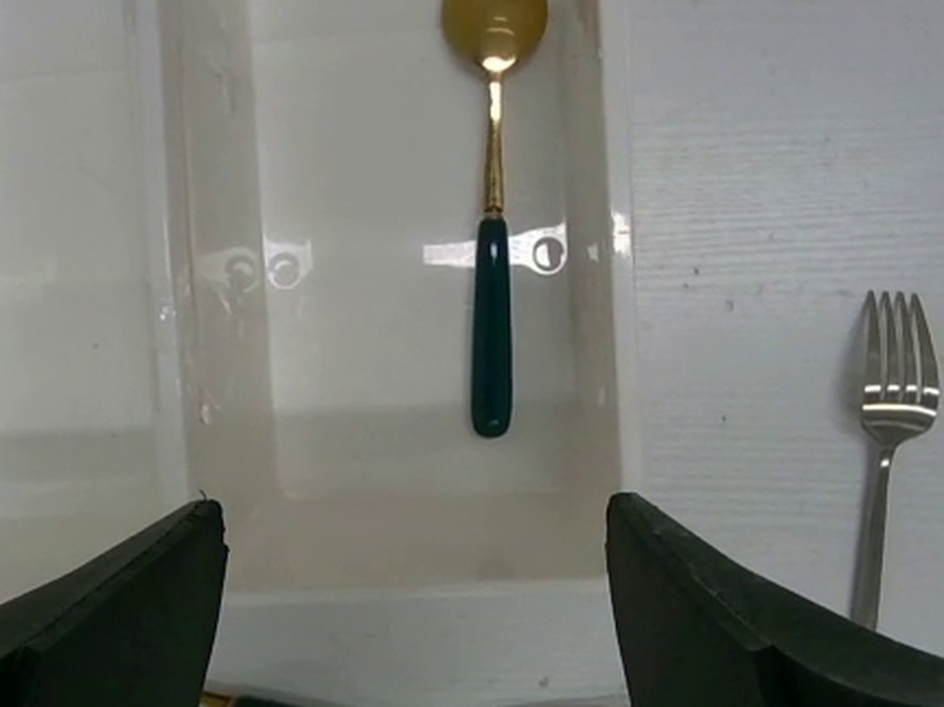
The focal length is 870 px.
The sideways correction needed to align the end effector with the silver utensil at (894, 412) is 17.7 centimeters to the right.
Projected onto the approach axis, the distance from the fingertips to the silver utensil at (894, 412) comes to 12.5 centimeters.
